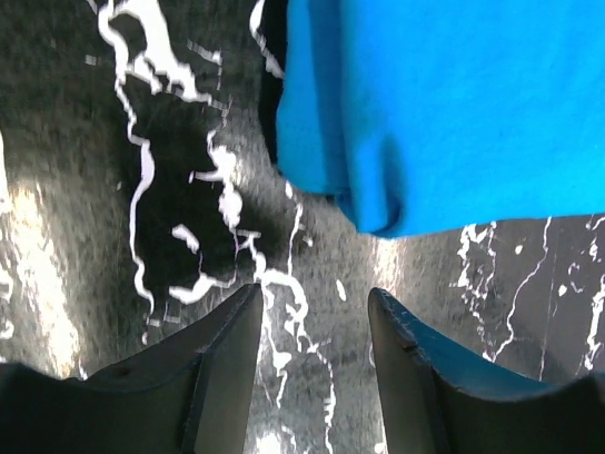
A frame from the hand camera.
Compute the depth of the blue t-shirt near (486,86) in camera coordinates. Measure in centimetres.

14.4 cm

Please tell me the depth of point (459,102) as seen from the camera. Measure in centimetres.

14.1 cm

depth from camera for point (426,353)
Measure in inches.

3.5 in

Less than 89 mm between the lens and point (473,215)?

no

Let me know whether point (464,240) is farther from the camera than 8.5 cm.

yes

